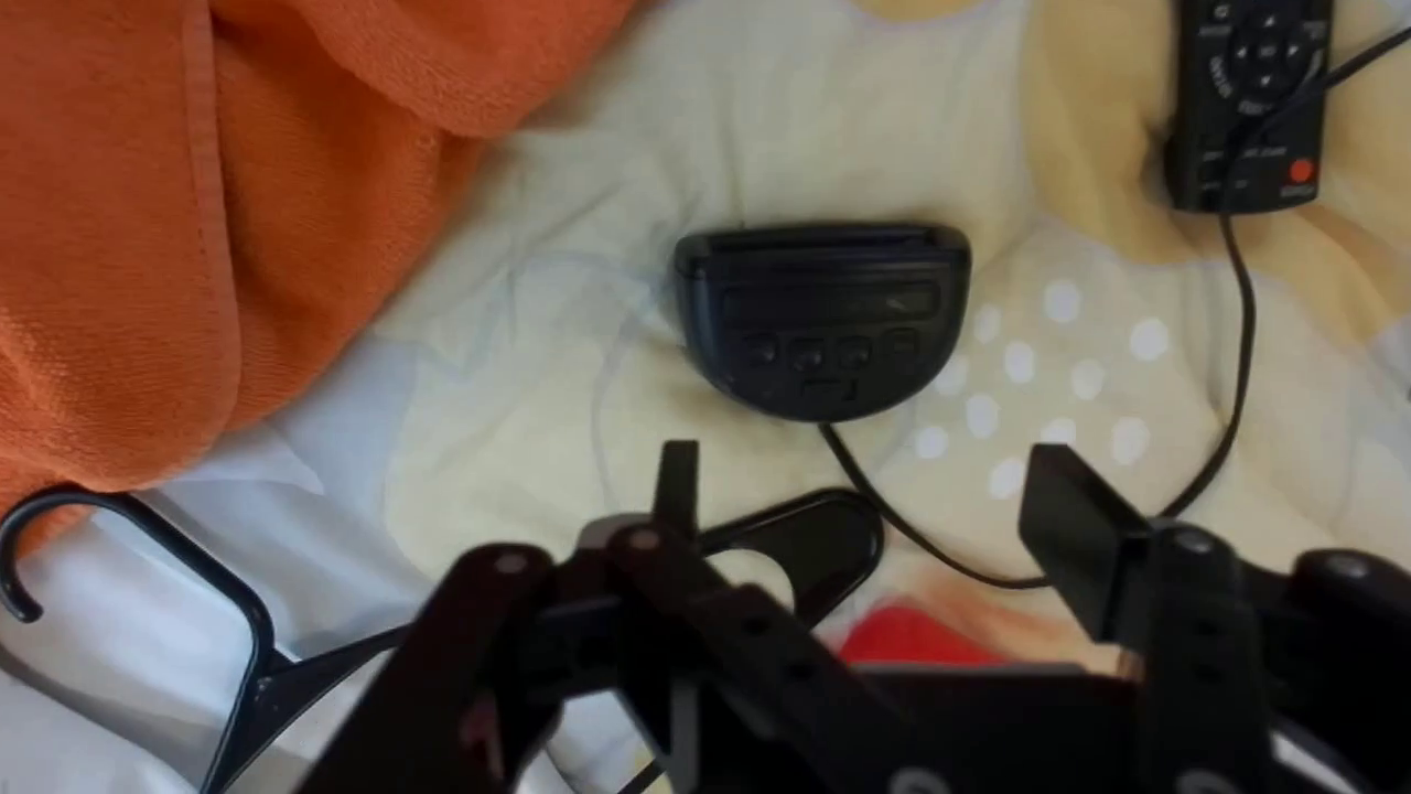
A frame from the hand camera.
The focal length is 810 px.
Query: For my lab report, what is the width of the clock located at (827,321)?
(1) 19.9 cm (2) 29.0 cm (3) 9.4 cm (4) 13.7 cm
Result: 3
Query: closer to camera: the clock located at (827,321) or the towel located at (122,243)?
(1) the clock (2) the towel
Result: 2
